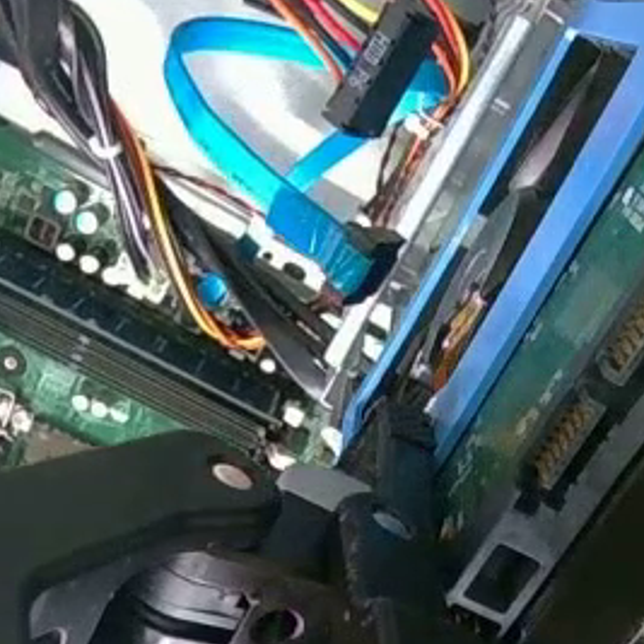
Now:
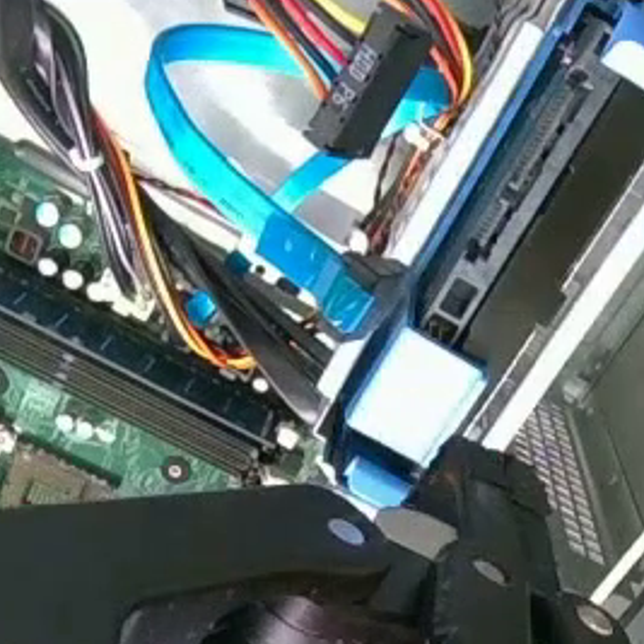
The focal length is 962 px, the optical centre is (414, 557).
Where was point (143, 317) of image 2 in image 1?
[156, 299]
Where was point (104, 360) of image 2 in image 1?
[119, 341]
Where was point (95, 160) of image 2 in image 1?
[113, 148]
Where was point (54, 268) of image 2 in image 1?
[71, 254]
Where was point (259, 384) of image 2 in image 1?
[266, 365]
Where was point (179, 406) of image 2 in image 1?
[190, 386]
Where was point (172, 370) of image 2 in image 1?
[183, 351]
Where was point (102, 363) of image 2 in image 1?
[117, 344]
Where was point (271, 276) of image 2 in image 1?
[279, 261]
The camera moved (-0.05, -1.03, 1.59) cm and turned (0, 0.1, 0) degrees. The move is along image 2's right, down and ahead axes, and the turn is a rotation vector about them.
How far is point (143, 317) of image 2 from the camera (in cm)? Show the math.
In image 1: (156, 299)
Lens distortion: small
Corrected for the turn = (156, 299) rotated by (0, -0.1, 0) degrees = (154, 299)
Shift in y = 299 - 317 = -18 px
Pixels from centre = 299 - 557 = -258 px
Depth = (focal length · move down - pixels from centre · move ahead) / shift = (962 · (-1.03) - (-258) · 1.59) / (-18) = (-990.86 - (-410.22)) / (-18) = -580.64 / (-18) = 32.3 cm
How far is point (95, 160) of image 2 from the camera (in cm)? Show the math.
In image 1: (113, 148)
Lens distortion: small
Corrected for the turn = (113, 148) rotated by (0, -0.1, 0) degrees = (111, 148)
Shift in x = 111 - 95 = 16 px
Pixels from centre = 111 - 414 = -303 px
Depth = (focal length · move right - pixels from centre · move ahead) / shift = (962 · (-0.05) - (-303) · 1.59) / 16 = (-48.1 - (-481.77)) / 16 = 433.67 / 16 = 27.1 cm
